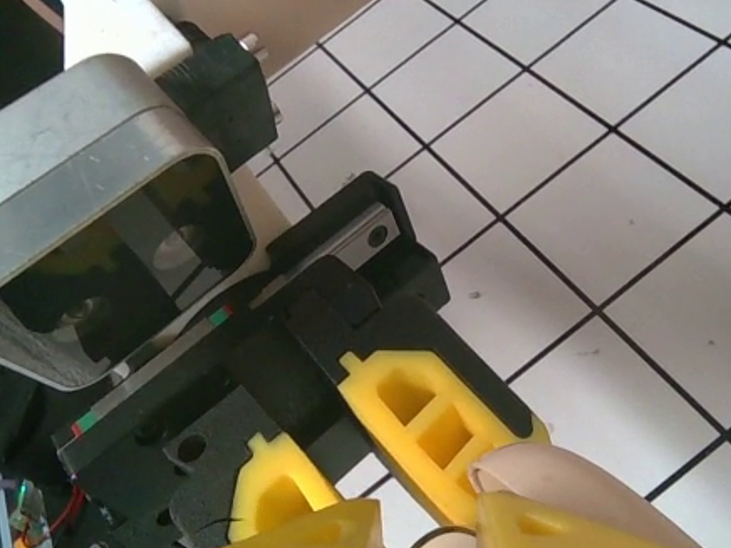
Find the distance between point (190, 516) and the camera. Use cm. That's 12.3 cm.
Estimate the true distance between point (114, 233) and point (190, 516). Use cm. roughly 5.8 cm
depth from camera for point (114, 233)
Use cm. It's about 9.4 cm away.
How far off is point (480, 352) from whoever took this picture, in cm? The depth is 40.6 cm.
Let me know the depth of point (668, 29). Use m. Roughly 0.474 m.
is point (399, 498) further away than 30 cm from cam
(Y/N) Y.
